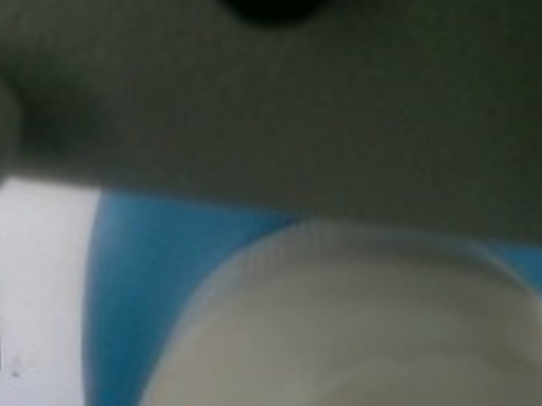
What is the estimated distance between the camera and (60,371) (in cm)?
34.4

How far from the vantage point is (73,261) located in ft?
1.092

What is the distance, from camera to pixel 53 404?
0.347m

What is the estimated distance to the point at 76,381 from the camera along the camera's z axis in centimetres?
34.5

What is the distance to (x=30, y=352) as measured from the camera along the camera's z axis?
0.341 m

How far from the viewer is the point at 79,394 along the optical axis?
0.347 m
